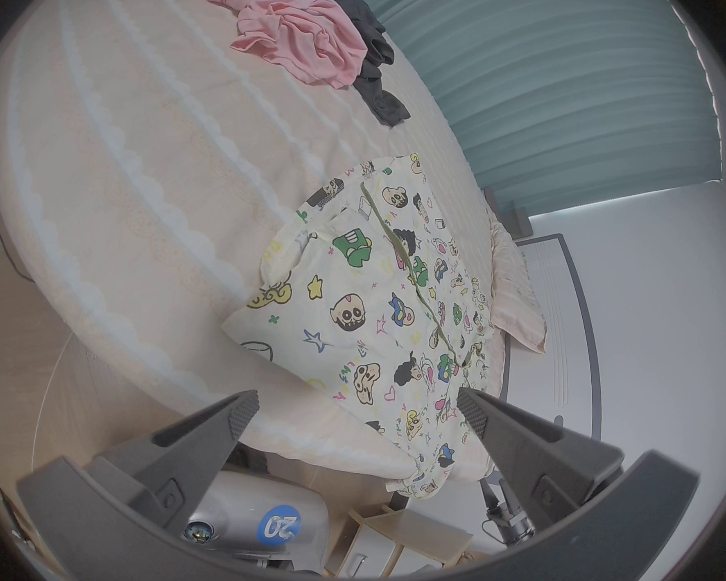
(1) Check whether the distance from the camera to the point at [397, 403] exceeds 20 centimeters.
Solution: Yes.
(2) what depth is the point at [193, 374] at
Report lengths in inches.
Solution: 4.4 inches.
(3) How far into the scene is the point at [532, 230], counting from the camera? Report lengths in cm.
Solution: 131.6 centimeters.
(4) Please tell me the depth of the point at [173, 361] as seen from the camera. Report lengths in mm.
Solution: 104 millimeters.
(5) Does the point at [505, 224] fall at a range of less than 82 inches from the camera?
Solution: Yes.
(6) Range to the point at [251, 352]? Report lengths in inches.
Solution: 5.6 inches.
